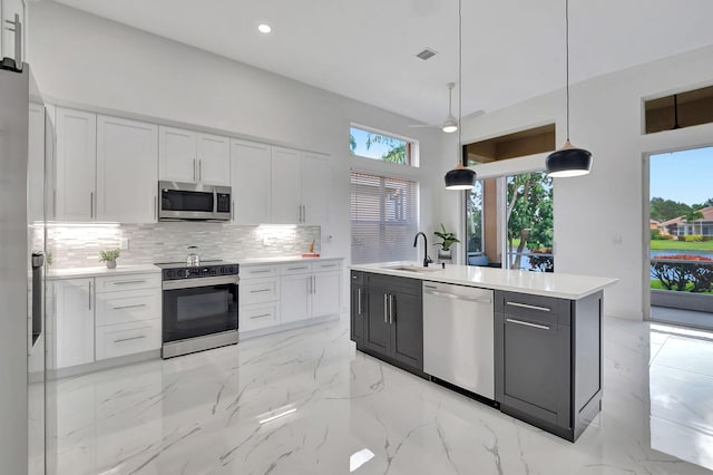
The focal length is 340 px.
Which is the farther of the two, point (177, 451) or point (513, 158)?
point (513, 158)

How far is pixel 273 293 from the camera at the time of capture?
4.36m

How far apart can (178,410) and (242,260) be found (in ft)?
7.57

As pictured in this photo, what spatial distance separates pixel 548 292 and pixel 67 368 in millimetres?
4052

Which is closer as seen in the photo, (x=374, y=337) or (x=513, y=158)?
(x=374, y=337)

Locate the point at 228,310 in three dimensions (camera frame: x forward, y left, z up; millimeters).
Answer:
(3990, 1502, -859)

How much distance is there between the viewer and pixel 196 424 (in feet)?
7.64

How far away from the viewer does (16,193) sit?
113cm

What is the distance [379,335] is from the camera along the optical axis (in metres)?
3.45

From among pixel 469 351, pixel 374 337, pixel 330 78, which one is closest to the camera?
pixel 469 351

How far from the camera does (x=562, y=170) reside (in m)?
2.52

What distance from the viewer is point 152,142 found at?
12.3ft

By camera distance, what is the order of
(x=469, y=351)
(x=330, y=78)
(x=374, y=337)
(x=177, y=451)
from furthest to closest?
(x=330, y=78), (x=374, y=337), (x=469, y=351), (x=177, y=451)

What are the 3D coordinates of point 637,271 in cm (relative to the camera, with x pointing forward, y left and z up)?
(491, -408, -49)

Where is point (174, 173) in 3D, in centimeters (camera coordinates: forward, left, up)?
(388, 209, 73)

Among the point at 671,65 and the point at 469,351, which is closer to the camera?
the point at 469,351

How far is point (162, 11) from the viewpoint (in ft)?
11.6

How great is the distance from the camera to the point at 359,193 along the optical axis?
19.9 ft

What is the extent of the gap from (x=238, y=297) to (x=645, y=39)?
5.82 metres

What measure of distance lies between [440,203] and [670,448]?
5738mm

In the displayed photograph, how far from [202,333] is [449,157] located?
5.86 meters

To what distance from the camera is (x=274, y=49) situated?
427 centimetres

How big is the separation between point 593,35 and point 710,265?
3485 mm
